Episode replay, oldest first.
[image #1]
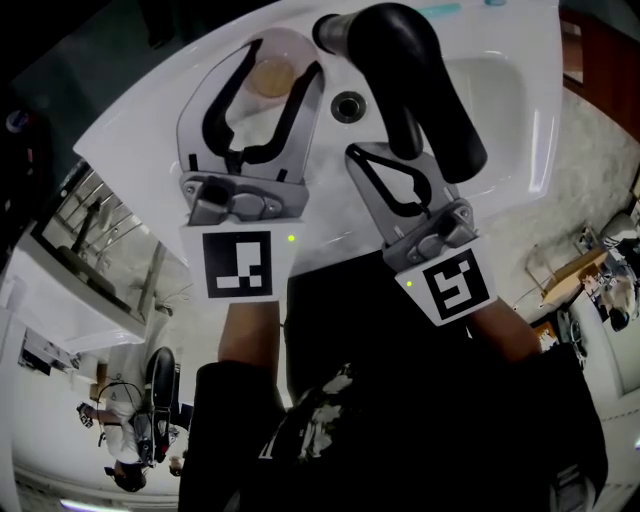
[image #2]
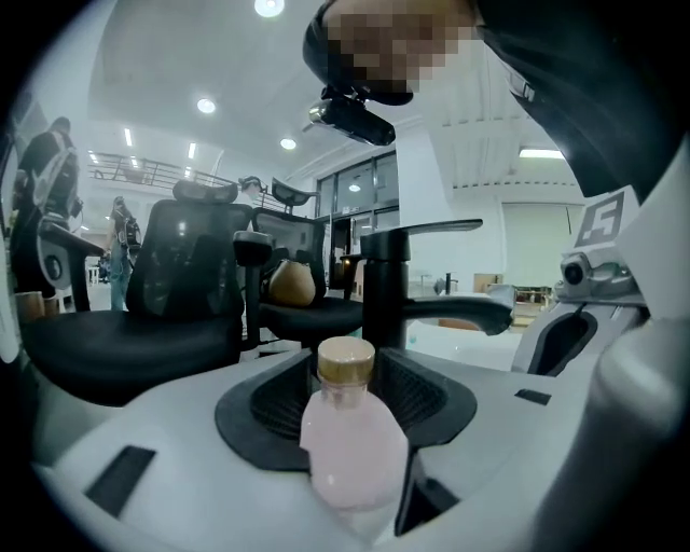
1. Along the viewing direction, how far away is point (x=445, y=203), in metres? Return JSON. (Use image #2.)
{"value_m": 3.33}
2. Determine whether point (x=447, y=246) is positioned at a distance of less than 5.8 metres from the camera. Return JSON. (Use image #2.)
{"value": true}
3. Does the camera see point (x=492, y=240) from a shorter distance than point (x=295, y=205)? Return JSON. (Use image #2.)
{"value": false}
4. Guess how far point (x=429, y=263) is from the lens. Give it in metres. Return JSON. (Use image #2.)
{"value_m": 3.63}
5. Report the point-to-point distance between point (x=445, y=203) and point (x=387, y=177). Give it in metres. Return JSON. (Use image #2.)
{"value_m": 2.12}
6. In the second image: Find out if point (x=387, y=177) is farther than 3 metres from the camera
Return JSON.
{"value": true}
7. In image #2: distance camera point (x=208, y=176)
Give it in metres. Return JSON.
{"value_m": 3.83}
